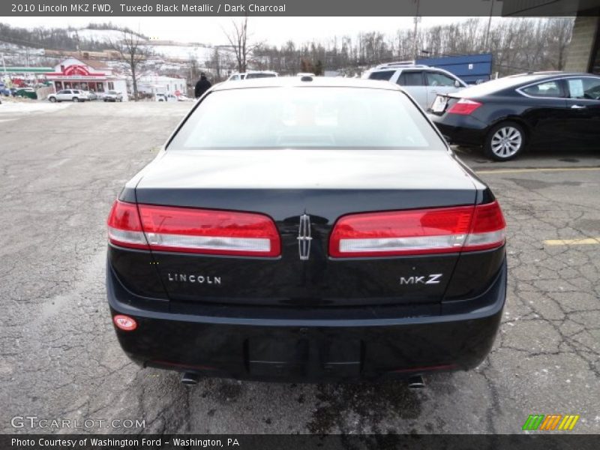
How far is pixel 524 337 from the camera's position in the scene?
2578 millimetres

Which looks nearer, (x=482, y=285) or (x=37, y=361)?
(x=482, y=285)

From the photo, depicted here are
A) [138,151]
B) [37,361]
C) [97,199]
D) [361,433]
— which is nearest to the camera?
[361,433]

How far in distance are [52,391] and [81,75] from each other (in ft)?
285

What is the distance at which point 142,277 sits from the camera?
167cm

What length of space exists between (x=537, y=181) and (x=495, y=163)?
49.6 inches

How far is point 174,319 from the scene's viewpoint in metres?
1.62

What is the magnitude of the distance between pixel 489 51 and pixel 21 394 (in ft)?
202

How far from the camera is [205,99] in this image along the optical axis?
271 centimetres

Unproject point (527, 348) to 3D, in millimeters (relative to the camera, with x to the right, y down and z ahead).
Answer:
(1364, 740, 2486)

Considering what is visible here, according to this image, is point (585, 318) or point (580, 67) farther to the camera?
point (580, 67)

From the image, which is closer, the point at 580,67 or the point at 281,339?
the point at 281,339

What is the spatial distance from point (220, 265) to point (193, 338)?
32 cm

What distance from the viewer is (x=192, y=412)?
2.05 m

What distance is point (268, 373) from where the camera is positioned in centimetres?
167

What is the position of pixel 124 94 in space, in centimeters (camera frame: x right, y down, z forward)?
(-3220, -2396, 7594)

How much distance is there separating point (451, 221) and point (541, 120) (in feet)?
21.7

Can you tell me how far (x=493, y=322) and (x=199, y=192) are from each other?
1.28 m

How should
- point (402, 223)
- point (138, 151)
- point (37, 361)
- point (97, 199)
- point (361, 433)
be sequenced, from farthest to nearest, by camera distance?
point (138, 151) → point (97, 199) → point (37, 361) → point (361, 433) → point (402, 223)

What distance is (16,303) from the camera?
301 centimetres

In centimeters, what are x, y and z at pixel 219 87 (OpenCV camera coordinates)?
(-56, -96, 290)

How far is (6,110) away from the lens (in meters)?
18.5

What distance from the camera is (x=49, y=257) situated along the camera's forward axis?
3.72 metres
